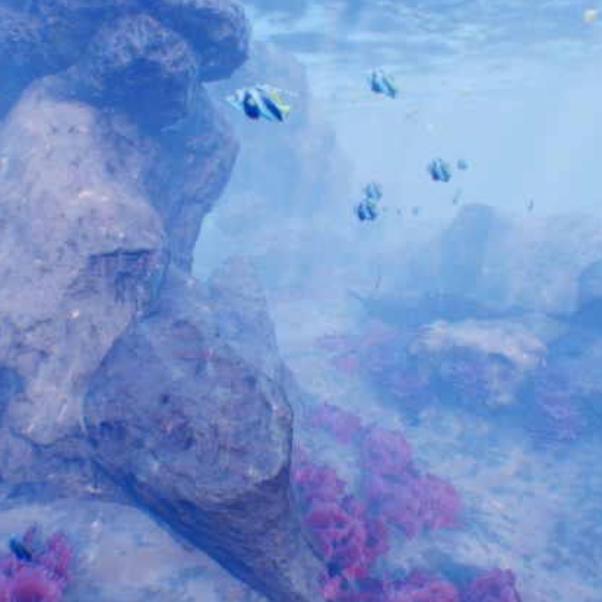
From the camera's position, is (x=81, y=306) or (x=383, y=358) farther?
(x=383, y=358)

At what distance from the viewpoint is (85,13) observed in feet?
29.3

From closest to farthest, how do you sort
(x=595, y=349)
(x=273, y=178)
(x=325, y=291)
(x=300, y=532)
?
(x=300, y=532) → (x=595, y=349) → (x=325, y=291) → (x=273, y=178)

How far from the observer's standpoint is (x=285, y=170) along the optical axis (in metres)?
26.6

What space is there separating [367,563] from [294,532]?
5.53ft

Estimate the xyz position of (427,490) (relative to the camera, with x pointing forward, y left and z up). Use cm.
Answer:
(1089, -277, -409)

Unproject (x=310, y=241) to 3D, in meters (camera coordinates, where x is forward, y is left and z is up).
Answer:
(26.84, -0.52, 3.55)

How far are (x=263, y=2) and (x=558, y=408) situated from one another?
16.7 m

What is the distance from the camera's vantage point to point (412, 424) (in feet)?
48.8

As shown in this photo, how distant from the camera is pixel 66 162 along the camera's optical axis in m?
9.39

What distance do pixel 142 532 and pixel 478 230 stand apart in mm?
18588

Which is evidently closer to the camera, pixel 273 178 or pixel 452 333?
pixel 452 333

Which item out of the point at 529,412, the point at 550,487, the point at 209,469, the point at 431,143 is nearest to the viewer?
the point at 209,469

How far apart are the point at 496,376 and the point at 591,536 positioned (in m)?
5.21

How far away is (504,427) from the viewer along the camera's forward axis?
13927 millimetres

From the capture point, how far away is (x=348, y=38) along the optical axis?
888 inches

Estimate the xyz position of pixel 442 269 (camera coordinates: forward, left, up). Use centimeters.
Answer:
(2127, -635, 153)

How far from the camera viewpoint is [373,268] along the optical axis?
28590mm

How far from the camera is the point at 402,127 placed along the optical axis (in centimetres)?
6138

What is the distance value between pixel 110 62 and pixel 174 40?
4.74 feet

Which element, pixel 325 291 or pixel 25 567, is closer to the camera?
pixel 25 567

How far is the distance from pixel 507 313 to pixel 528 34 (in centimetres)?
1844

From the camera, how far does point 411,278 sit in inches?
960
